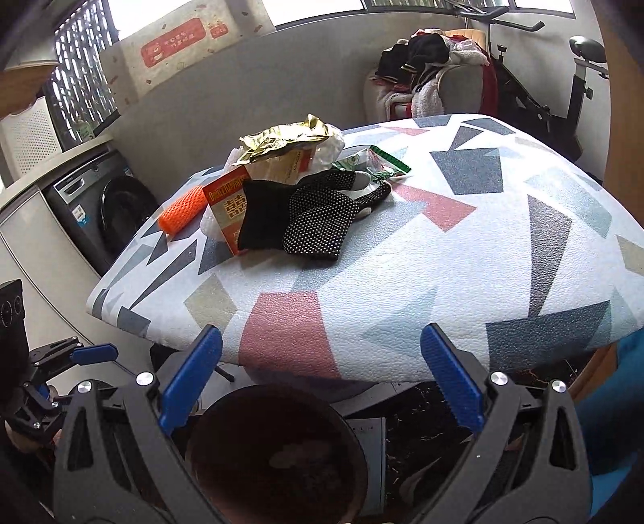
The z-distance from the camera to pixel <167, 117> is 0.936 m.
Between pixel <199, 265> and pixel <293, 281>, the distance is 0.155 m.
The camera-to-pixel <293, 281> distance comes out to 0.217 m.
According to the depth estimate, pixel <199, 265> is 0.295 m from the camera.
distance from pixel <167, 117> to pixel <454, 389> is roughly 1.434 m
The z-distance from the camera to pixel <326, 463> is 0.288 m.
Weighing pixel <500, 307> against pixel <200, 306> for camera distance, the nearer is pixel <500, 307>.
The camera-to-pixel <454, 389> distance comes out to 0.072 m.
